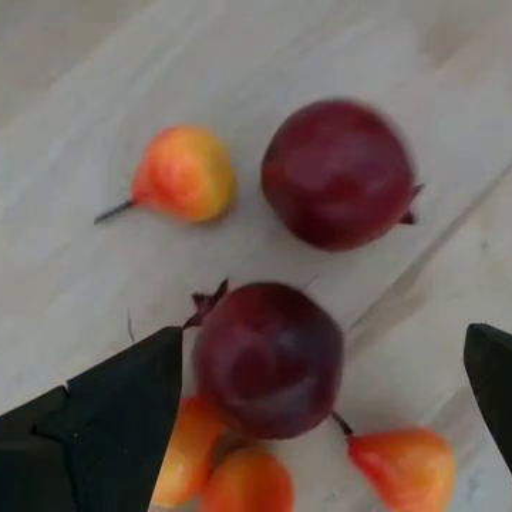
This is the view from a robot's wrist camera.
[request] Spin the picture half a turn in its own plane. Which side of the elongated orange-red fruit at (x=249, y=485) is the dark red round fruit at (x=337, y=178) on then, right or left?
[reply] Left
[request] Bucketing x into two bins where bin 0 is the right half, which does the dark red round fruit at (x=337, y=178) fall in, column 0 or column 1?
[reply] Column 0
